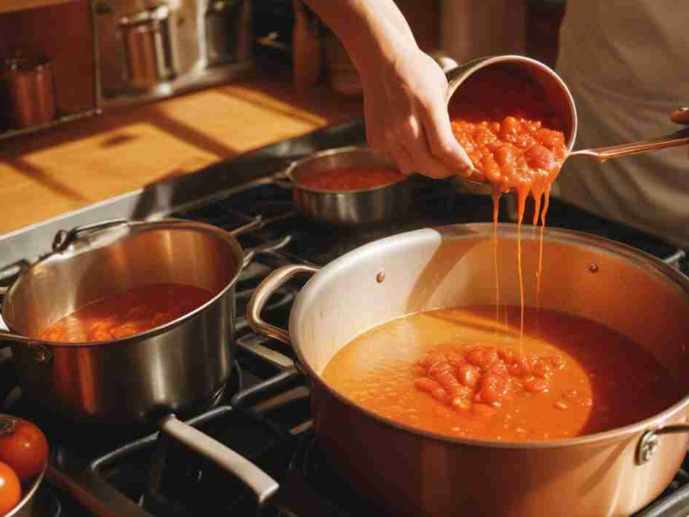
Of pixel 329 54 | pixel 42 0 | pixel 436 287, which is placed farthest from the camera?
pixel 329 54

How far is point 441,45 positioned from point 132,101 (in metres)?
0.82

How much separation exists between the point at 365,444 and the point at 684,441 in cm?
34

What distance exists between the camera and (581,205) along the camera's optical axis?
5.99ft

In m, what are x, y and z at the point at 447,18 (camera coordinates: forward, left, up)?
(2.06, -0.24, 0.57)

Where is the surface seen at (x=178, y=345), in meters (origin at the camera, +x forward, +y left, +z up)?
(1.09, 0.20, -0.11)

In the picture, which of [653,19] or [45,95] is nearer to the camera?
[653,19]

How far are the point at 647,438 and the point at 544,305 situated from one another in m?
0.52

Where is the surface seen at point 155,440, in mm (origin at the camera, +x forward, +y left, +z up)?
(1091, 233, -226)

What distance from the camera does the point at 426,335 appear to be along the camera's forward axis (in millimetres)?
1291

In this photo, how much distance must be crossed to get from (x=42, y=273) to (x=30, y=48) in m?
1.07

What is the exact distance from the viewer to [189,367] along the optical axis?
1.11 meters

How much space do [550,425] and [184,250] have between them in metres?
0.63

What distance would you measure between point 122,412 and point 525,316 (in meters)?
0.61

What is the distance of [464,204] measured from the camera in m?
1.79

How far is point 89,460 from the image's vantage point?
3.42ft

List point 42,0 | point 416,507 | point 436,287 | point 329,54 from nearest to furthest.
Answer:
1. point 416,507
2. point 436,287
3. point 42,0
4. point 329,54

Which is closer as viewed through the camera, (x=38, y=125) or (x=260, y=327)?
(x=260, y=327)

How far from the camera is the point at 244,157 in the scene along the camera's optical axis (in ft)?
6.54

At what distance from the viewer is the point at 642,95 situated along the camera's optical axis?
1.65 meters

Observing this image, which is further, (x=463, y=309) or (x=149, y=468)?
(x=463, y=309)

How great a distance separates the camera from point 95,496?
982 mm

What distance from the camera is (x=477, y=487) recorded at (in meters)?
0.83
